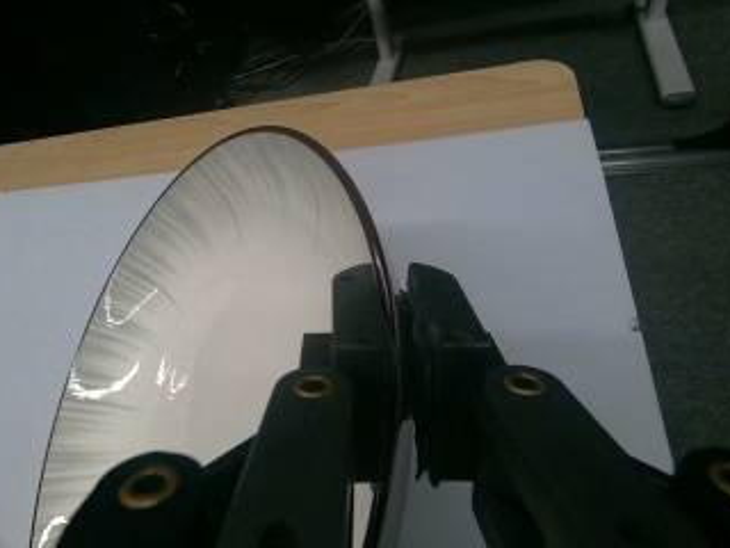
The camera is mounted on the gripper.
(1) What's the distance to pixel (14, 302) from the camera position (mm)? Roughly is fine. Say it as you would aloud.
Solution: Two hundred eighty-two millimetres.
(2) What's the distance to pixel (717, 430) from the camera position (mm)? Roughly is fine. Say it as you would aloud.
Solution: Seven hundred fifty-seven millimetres.
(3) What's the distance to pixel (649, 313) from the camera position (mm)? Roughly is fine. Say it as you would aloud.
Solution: Eight hundred ninety millimetres.
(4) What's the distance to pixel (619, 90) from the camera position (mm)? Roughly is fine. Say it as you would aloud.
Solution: One thousand two hundred forty-one millimetres.
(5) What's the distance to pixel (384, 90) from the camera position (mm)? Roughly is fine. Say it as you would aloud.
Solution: Three hundred fifty-eight millimetres.
